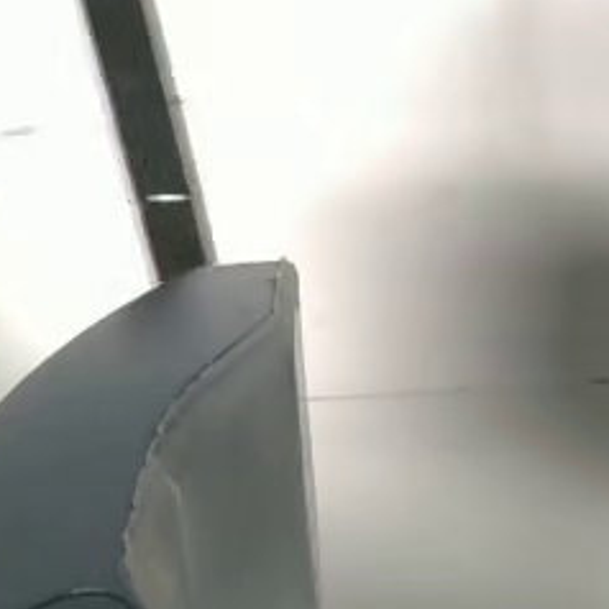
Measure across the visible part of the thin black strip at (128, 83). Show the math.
True size ≈ 1.8 cm
Opposite edges: (106, 89), (168, 73)
Size in the image = √((168 − 106)² + (89 − 73)²) = 64 px
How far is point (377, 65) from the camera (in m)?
0.252
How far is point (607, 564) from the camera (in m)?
0.315
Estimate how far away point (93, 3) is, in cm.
25.9
